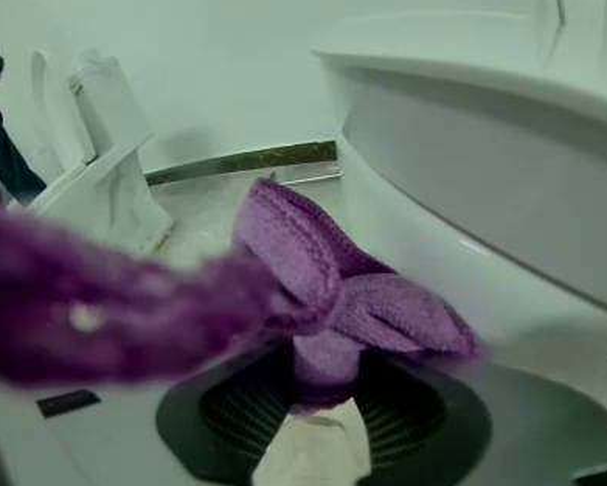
point (256, 70) distance from the purple cloth seen at (325, 275)	0.99 m
depth to the purple cloth seen at (325, 275)	0.09 m
point (218, 243) range from camera	0.83 m
point (218, 243) ↔ point (339, 319) distance	0.81 m
point (300, 84)-point (255, 151) closer to camera	Point (300, 84)
point (256, 70) depth from viewpoint	0.78 m
